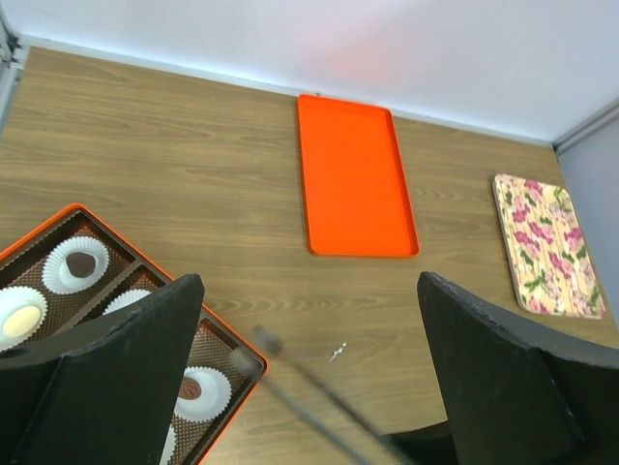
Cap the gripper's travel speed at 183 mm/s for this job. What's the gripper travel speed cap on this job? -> The travel speed cap is 183 mm/s.
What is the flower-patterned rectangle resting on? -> It is lying on the wood-grain surface, near the right-hand wall.
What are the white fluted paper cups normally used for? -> Holding individual sweets or small baked treats
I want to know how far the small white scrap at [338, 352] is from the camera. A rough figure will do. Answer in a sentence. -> The range from the camera to the small white scrap at [338, 352] is 56 centimetres.
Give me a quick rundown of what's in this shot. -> A wood-grain surface against a white wall holds a compartment tray of sweets in paper cups, a flat orange rectangular item, a floral-patterned rectangle and a tiny white scrap, with dark gripper parts in the foreground.
